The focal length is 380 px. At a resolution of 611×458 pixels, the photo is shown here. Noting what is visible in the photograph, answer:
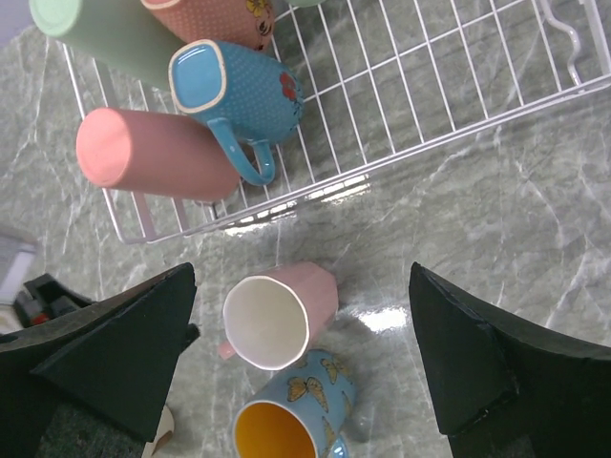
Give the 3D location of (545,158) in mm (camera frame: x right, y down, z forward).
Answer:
(203, -59, 323)

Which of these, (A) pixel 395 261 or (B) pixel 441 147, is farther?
(A) pixel 395 261

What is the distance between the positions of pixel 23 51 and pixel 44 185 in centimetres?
20.4

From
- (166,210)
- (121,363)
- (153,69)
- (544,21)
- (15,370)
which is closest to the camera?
(15,370)

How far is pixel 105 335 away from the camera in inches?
3.46

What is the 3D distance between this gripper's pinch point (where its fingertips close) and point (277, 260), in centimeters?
28.6

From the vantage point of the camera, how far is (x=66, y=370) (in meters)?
0.074

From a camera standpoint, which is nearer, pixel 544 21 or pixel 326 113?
pixel 544 21

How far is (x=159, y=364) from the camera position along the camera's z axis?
118 millimetres

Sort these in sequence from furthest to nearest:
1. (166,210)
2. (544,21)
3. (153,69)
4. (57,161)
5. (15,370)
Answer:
(57,161), (166,210), (153,69), (544,21), (15,370)

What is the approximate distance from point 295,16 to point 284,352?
1.114 ft

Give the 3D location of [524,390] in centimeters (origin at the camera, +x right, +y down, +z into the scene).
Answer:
(3.8, 2.9, 6.7)

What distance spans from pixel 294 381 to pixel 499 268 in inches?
8.55

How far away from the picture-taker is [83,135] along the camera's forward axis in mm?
287

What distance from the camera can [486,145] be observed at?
0.340m

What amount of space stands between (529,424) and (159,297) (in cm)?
10.2

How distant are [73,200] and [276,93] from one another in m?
0.413

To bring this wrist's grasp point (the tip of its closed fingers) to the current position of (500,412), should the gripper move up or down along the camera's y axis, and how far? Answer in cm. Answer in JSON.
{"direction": "down", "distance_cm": 1.9}

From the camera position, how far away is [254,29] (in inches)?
13.07

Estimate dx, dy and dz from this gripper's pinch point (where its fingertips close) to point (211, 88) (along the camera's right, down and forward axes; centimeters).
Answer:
(-6.7, -11.8, 12.0)

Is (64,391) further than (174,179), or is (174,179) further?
(174,179)

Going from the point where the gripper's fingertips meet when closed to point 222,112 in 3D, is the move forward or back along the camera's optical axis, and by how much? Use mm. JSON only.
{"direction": "forward", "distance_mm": 130}

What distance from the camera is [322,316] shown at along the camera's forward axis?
330 mm

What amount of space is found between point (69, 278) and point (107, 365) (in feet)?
1.926

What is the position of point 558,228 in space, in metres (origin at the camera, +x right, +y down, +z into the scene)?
(0.215, 0.001, 0.325)

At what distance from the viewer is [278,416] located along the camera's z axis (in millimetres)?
384

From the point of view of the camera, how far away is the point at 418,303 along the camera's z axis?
134mm
